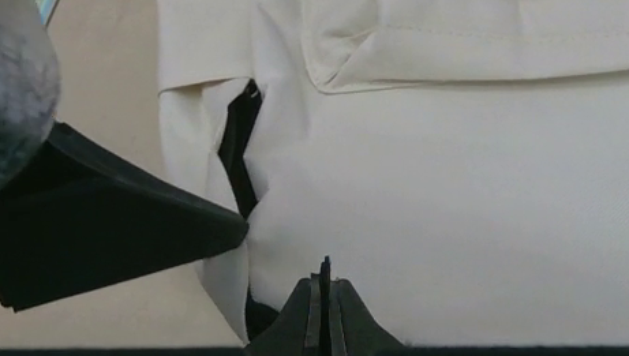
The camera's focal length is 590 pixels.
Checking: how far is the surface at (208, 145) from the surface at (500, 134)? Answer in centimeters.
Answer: The surface at (208, 145) and the surface at (500, 134) are 13.9 centimeters apart.
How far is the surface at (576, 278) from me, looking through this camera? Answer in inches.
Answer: In camera coordinates, the surface at (576, 278) has a depth of 9.1 inches.
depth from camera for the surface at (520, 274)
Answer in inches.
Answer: The estimated depth of the surface at (520, 274) from the camera is 9.4 inches.
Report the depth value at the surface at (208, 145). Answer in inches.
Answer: The z-distance from the camera to the surface at (208, 145) is 11.6 inches.
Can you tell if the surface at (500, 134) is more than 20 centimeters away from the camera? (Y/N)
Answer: Y
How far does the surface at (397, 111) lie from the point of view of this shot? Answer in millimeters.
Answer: Along the camera's viewing axis, the surface at (397, 111) is 271 millimeters out.
